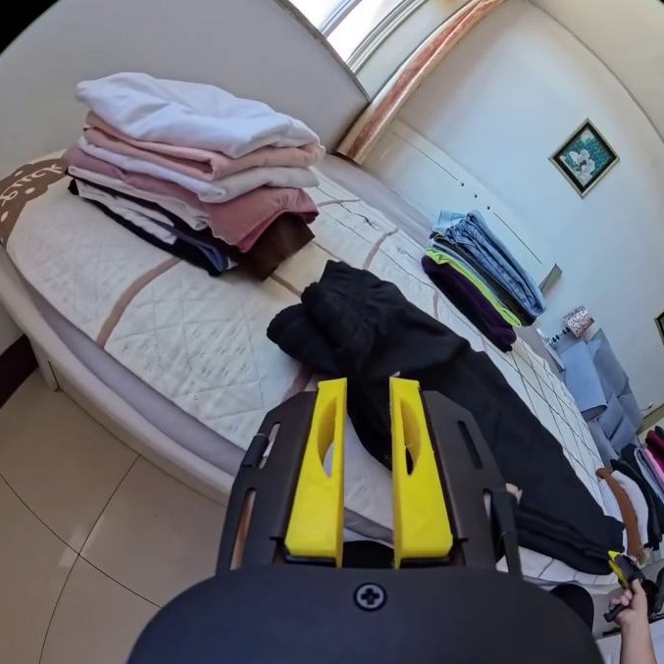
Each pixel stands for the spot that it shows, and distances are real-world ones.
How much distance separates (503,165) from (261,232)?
2.377 m

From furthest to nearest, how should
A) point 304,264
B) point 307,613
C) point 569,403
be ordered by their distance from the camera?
point 569,403 > point 304,264 > point 307,613

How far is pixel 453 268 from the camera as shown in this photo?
2.347 feet

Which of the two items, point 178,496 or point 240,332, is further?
point 178,496

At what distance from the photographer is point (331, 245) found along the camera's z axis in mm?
519

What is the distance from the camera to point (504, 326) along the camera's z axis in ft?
2.359

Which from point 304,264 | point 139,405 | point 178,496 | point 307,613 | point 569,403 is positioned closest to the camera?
point 307,613

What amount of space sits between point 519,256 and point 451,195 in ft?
2.497

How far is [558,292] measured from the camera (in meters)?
1.978

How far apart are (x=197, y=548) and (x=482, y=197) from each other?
2615 millimetres

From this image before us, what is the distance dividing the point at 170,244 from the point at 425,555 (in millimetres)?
334

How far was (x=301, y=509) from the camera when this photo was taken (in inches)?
2.55

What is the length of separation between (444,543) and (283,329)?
20.5 cm

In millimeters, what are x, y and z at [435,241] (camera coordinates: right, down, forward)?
(284, -262, 729)

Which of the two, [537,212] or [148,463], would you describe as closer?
[148,463]

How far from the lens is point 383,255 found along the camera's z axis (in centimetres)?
64.4

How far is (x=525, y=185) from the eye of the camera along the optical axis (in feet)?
5.705

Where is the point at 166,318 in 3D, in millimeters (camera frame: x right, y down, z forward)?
(-153, -18, 232)

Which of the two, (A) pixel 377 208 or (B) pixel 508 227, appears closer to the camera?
(A) pixel 377 208

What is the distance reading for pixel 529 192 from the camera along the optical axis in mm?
1751

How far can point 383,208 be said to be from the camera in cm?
114.8

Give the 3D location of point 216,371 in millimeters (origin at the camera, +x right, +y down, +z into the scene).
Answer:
(-103, 32, 233)

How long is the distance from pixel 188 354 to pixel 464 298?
70.9cm
